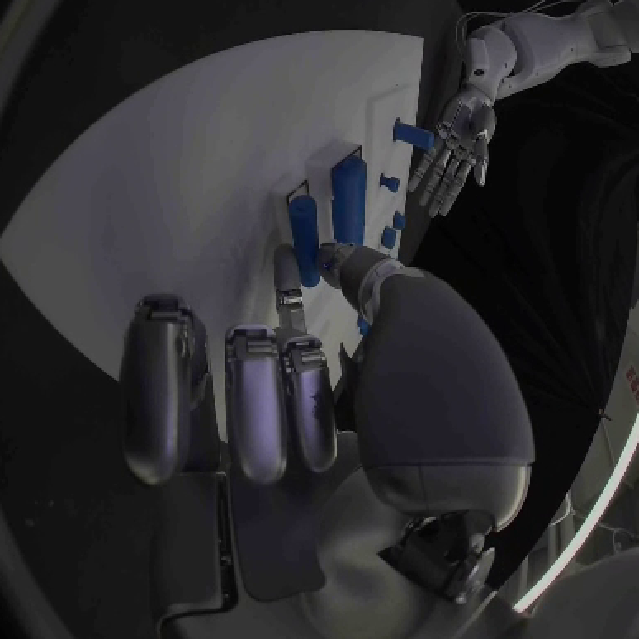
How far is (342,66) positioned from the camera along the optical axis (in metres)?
0.12

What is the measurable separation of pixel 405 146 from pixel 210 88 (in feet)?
0.94

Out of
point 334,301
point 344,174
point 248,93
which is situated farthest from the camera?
point 334,301

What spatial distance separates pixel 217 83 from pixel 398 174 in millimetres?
278

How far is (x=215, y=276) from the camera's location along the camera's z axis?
0.398 ft

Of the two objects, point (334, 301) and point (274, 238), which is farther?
point (334, 301)

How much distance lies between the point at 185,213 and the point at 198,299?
0.132ft

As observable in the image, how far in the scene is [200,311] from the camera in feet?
0.40

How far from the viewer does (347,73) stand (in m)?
0.13

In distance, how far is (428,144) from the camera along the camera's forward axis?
7.41 inches

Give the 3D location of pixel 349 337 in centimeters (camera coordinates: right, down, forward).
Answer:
(4.9, 2.4, 36.3)

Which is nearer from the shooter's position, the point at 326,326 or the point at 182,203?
the point at 182,203

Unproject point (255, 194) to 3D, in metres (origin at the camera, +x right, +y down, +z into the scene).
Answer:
(-0.039, -0.059, 0.121)

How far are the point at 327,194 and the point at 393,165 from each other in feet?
0.48

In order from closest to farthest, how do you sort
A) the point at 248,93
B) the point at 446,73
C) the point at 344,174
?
the point at 248,93 < the point at 344,174 < the point at 446,73

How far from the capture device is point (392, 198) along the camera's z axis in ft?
0.97

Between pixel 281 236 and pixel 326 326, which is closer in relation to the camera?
pixel 281 236

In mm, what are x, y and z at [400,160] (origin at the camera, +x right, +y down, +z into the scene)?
(113, -181, 270)

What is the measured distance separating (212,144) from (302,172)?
70 mm

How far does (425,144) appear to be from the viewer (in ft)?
0.62

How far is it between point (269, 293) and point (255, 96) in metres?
0.11

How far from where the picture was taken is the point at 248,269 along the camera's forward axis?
14.1 cm

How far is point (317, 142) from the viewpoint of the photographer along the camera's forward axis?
140 mm
